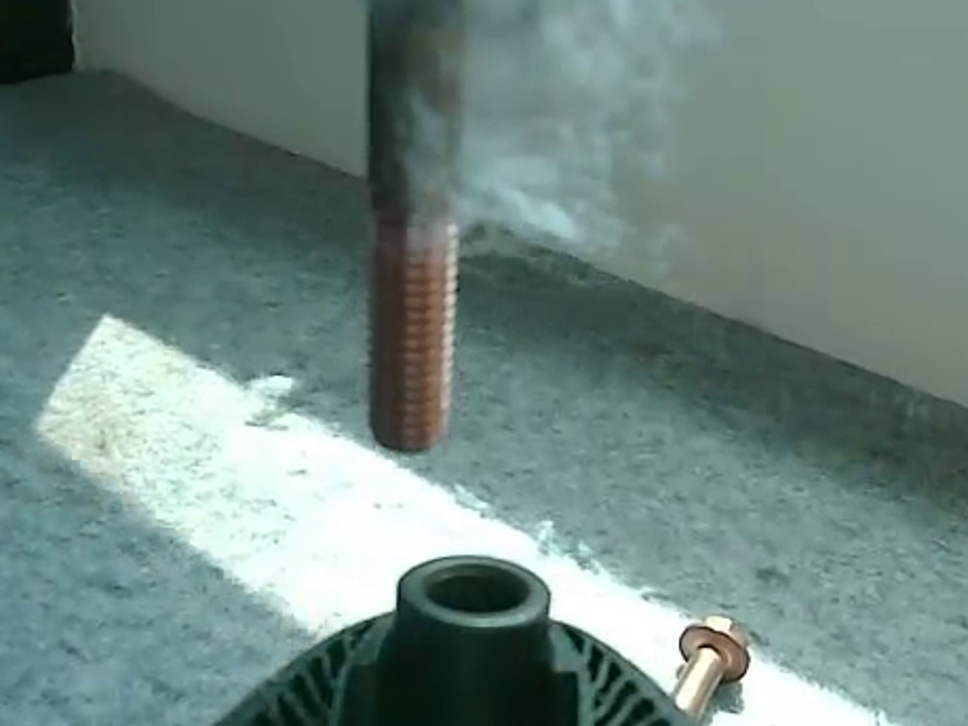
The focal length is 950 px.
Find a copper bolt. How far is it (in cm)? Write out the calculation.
Position in the image: (715, 648)
Opposite edges: (681, 637), (725, 683)
Size in the image = √((725 - 681)² + (683 - 637)²) = 64 px
Real size ≈ 1.7 cm
Distance from the camera = focal length · real size / size in the image = 950 · 1.7 / 64 = 25.2 cm
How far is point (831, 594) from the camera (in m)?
0.304
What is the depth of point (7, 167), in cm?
50.4
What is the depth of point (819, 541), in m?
0.326
